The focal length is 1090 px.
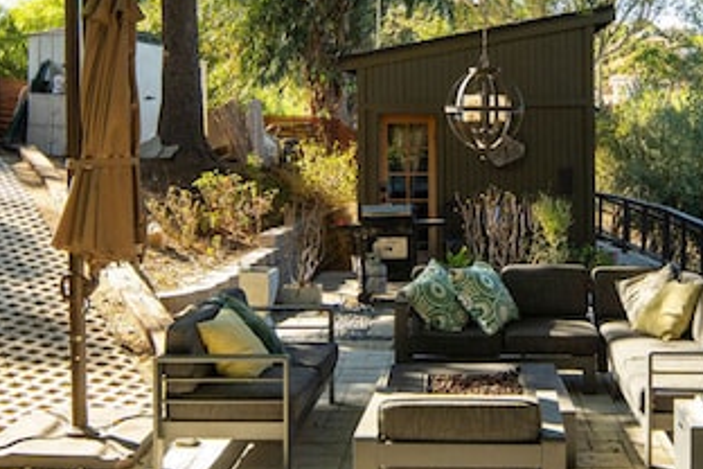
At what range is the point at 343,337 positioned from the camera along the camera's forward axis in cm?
918

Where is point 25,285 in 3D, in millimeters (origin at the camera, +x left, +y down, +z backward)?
(2803, 444, -9780)

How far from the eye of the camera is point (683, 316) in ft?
20.2

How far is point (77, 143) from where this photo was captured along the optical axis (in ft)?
18.3

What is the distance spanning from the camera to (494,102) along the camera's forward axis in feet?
29.0

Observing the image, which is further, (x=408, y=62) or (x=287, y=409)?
(x=408, y=62)

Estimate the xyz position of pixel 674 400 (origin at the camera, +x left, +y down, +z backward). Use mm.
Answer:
(-1549, 795, -5088)

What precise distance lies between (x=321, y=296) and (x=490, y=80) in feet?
10.3

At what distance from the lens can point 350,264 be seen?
14.6 metres

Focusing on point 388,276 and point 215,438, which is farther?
point 388,276

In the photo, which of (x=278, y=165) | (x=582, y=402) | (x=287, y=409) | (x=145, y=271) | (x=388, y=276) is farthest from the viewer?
(x=278, y=165)

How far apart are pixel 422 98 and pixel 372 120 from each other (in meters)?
0.68

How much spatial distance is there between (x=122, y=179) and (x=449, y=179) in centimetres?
804

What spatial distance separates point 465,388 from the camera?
15.8 feet

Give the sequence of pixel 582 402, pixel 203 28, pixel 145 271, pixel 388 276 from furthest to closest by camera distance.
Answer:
1. pixel 203 28
2. pixel 388 276
3. pixel 145 271
4. pixel 582 402

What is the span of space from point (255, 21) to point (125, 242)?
14.5 m

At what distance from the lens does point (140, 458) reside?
18.5 feet

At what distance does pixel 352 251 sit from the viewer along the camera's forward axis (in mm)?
14425

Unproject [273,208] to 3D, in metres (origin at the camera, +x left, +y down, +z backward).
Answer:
(1.03, -0.35, -14.82)

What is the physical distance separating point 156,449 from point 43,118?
12.3 metres

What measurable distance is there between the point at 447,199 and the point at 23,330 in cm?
610

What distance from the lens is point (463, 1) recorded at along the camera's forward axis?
28.8 metres

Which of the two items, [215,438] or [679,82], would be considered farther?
[679,82]
